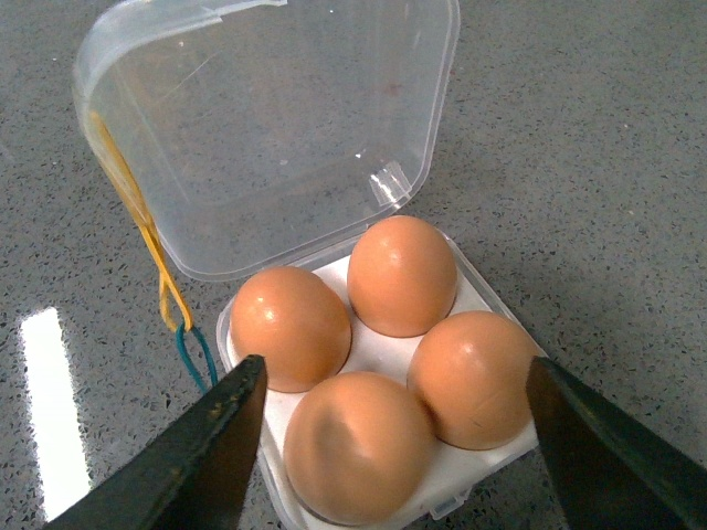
Which of these two is further from the camera: the point at x=401, y=425, the point at x=661, y=50?

the point at x=661, y=50

Give me the range from the camera to the point at x=685, y=411.

approximately 17.1 cm

Now determine: the point at x=55, y=353 or the point at x=245, y=318, which is farther from the camera?

the point at x=55, y=353

Which is farther out, the point at x=658, y=370 or the point at x=318, y=208?

the point at x=318, y=208

How far is the point at x=318, y=208 away from the point at x=401, y=425?

approximately 15.4 cm

Measure the point at x=245, y=318 to the point at x=685, y=411, straight line.

approximately 17.2 cm

